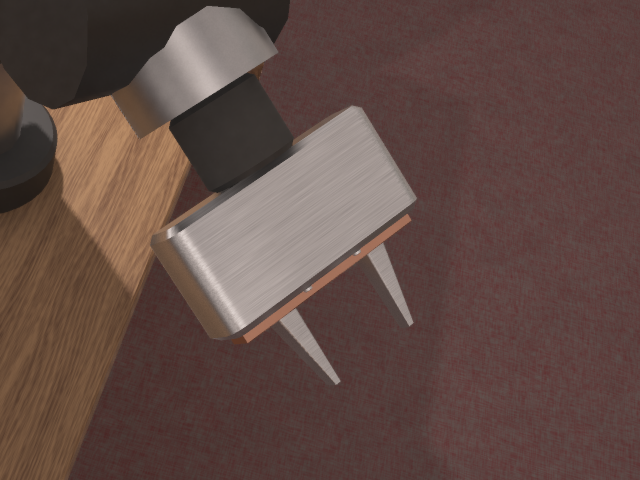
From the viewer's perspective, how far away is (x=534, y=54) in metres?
2.665

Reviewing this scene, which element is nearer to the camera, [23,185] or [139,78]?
[139,78]

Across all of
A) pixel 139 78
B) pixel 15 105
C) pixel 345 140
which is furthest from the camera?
pixel 15 105

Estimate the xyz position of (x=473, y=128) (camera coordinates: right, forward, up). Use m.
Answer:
(0.300, 2.415, 0.218)

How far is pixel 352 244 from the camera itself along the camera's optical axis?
62.9 cm

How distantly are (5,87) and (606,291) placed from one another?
4.882ft

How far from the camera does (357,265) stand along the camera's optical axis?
6.743ft

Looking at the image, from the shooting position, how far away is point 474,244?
2174mm

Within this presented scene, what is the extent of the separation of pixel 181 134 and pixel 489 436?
53.05 inches

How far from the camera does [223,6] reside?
593mm

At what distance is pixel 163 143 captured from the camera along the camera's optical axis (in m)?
1.068

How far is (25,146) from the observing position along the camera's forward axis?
96.8cm

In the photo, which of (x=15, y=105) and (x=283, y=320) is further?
(x=15, y=105)

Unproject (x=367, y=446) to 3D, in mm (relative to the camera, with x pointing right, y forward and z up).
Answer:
(69, 1795, -300)

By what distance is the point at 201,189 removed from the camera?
2.081m

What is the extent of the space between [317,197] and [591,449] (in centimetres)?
139.7

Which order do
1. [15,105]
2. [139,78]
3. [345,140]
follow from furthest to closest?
[15,105], [345,140], [139,78]

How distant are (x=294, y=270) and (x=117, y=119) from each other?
19.79 inches

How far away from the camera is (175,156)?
1.060 meters

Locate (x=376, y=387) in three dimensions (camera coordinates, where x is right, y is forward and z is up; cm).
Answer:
(8.6, 187.9, -22.5)

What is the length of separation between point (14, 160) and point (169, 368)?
87.9 centimetres

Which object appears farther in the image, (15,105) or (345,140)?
(15,105)

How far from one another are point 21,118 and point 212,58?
41.7cm
